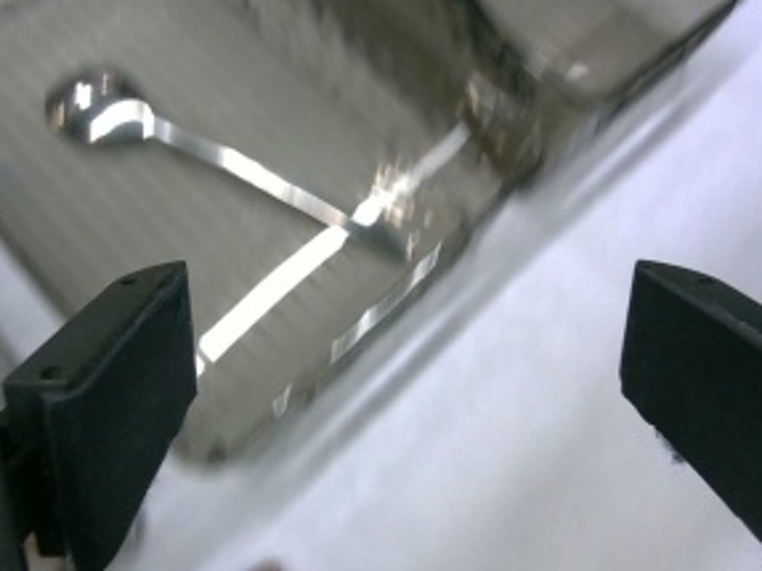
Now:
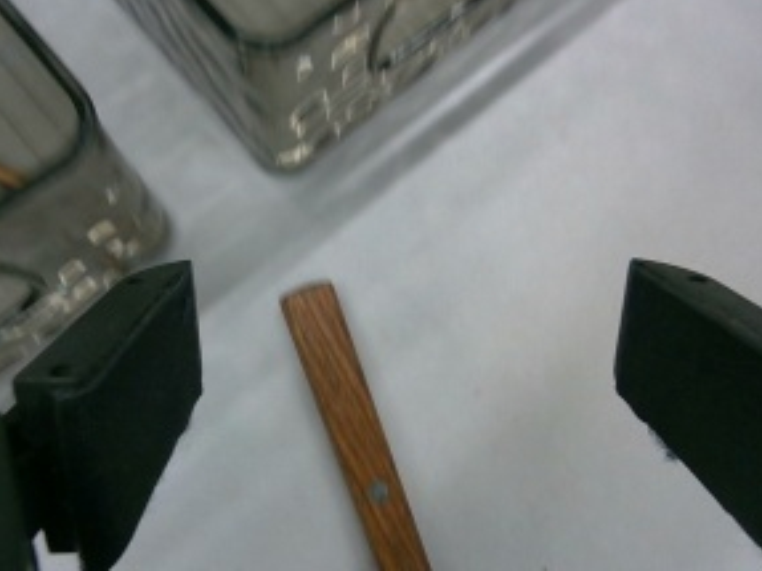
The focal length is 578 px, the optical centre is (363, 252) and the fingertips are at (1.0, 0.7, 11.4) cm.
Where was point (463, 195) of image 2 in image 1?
[395, 464]
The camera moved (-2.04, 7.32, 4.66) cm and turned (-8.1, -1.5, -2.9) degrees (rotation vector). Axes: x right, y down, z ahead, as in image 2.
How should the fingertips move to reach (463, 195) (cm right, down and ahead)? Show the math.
Same point in image 1: (395, 464)
Lens distortion: small
With the camera's turn undone = (395, 464) rotated by (8.1, 1.5, 2.9) degrees = (400, 377)
Parallax in y = 377 - 195 = 182 px
Pixels from centre = 377 - 252 = 125 px
Depth = (focal length × move down - pixels from centre × move ahead) / parallax = (578 × 7.32 - 125 × 4.66) / 182 = (4230.96 - 582.5) / 182 = 3648.46 / 182 = 20.0 cm
Right of the camera = (x - centre x) × depth / focal length = (463 - 363) × 20.0 / 578 = 3.5 cm
Down from the camera = (y - centre y) × depth / focal length = (195 - 252) × 20.0 / 578 = -2.0 cm
From the fingertips = (right, down, depth) - fingertips = (3.5, -2.0, 20.0) - (1.0, 0.7, 11.4) = (2.5, -2.7, 8.6) cm
Between the fingers? no
